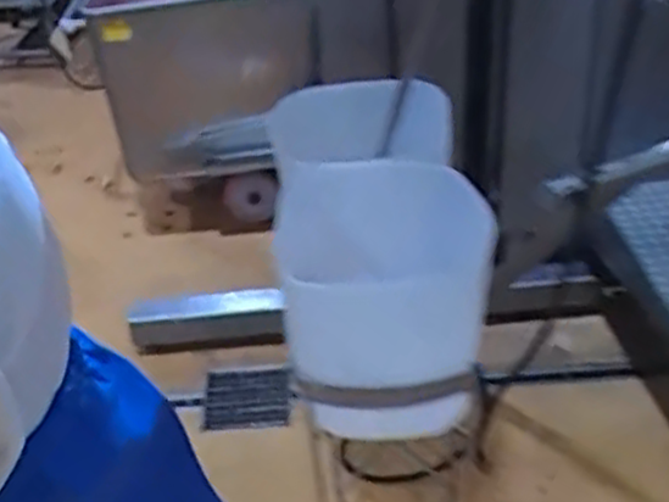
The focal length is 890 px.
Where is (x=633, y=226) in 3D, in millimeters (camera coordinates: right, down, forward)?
(585, -49, 1755)

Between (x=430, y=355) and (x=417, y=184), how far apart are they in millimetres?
250

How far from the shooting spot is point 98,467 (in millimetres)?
378

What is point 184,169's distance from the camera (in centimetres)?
228.3

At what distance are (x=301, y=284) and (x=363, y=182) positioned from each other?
0.20 m

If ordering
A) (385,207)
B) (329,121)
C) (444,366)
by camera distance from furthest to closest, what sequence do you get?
(329,121), (385,207), (444,366)

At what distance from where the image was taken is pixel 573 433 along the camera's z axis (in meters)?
1.81

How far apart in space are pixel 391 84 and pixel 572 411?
87.5cm

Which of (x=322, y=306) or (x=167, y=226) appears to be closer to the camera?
(x=322, y=306)

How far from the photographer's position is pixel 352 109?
1355 mm

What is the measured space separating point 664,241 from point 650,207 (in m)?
0.09

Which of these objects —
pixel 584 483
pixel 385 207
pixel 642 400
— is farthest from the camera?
pixel 642 400

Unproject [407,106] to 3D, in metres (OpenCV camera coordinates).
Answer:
(0.107, -0.212, 1.304)

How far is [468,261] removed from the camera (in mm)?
1100

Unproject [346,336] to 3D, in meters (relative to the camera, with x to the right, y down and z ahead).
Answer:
(0.015, 0.105, 1.087)

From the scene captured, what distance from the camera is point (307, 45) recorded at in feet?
6.45

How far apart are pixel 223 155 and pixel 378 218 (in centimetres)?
109.1

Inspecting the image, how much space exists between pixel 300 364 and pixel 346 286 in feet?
0.40

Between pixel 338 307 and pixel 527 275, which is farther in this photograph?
pixel 527 275

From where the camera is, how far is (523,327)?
2069mm

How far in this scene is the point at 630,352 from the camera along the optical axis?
76.60 inches

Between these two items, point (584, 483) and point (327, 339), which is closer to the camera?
point (327, 339)

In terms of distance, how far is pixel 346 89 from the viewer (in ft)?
4.54
